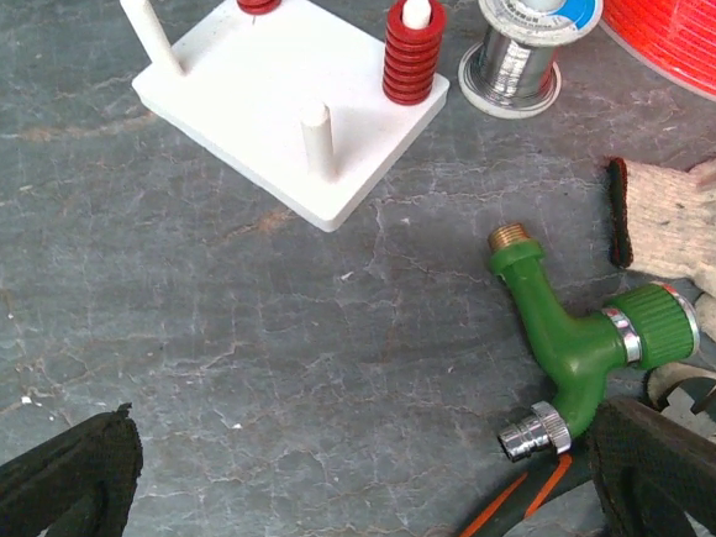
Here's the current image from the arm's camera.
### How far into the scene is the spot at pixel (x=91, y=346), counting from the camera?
approximately 24.7 cm

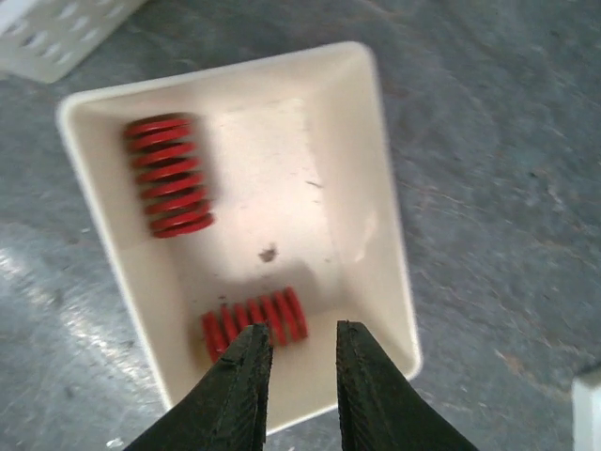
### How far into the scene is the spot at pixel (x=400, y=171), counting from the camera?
approximately 22.8 cm

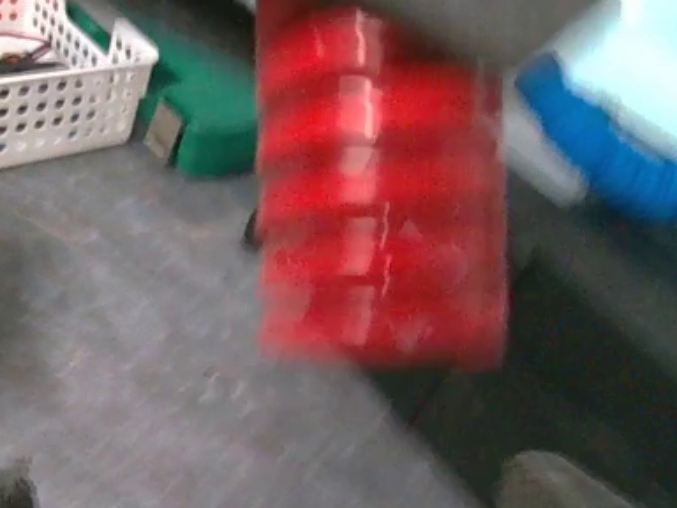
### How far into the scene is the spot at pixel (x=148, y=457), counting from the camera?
approximately 36.7 cm

